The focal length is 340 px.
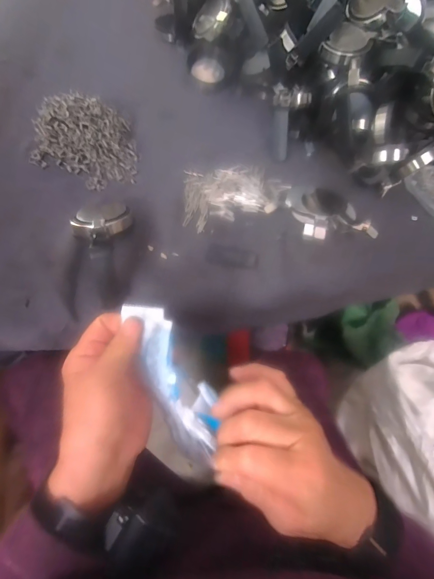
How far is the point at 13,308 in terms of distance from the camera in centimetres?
36.7

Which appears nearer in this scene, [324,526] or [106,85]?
[324,526]

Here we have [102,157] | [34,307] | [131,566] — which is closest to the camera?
[131,566]

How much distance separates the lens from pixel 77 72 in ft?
1.813

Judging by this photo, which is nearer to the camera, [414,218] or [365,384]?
[414,218]

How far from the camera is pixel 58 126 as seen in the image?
1.457 ft

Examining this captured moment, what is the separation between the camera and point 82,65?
0.561 metres

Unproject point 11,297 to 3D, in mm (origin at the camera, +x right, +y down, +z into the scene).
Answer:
(-226, 9, 371)

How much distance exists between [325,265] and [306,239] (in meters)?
0.043

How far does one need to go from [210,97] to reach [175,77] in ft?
0.248

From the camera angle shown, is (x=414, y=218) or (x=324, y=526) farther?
(x=414, y=218)

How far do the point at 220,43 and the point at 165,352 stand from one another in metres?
0.510

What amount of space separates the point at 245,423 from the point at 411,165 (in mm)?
392

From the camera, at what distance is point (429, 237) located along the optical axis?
0.440 m

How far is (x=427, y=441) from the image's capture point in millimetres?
488

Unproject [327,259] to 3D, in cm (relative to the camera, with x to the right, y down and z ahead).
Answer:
(13.5, -3.7, 40.9)

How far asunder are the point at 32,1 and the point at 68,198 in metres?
0.503

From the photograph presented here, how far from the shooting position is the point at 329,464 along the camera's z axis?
22.5 centimetres

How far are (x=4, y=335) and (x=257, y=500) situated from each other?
0.307 metres

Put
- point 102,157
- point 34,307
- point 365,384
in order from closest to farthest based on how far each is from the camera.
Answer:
point 34,307
point 102,157
point 365,384

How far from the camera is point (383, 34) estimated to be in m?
0.448

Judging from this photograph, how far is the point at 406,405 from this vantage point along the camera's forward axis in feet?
1.731

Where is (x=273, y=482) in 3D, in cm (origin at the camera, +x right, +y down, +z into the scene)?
(3.4, 11.7, 20.6)
